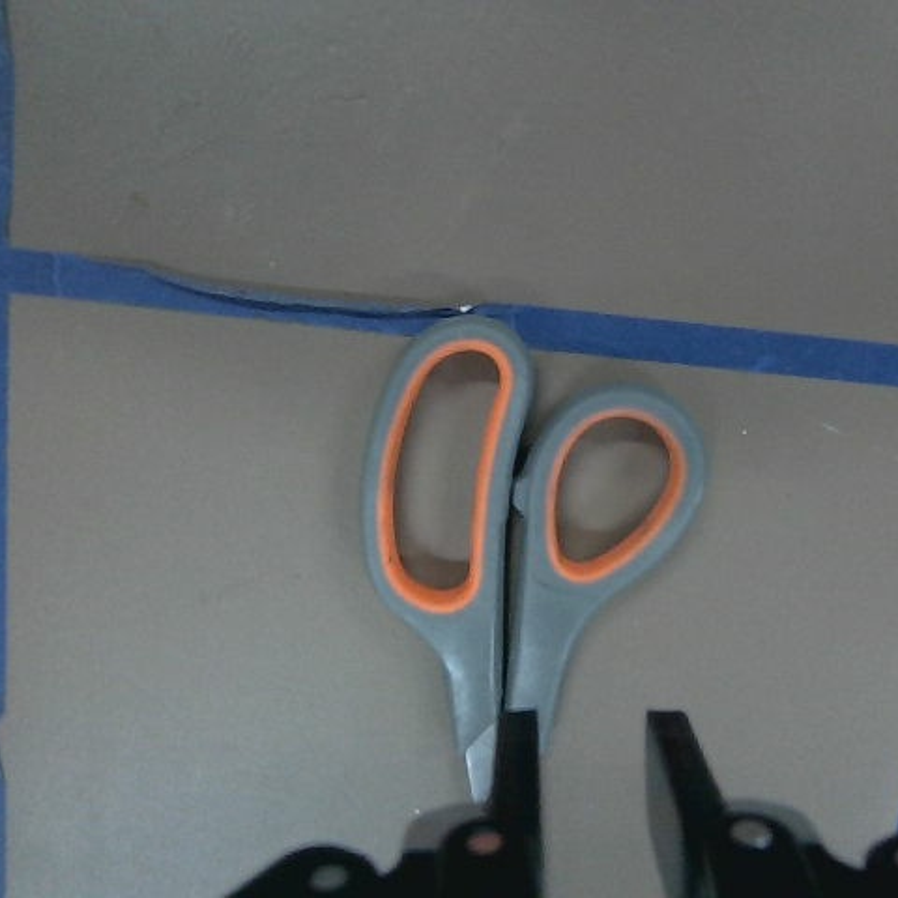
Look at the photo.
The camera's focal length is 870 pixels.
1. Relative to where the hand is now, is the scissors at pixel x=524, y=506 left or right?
left
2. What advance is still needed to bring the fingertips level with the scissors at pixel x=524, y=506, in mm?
50 mm
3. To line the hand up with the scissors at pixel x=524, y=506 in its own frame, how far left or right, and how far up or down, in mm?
left 13 mm; up 40 mm
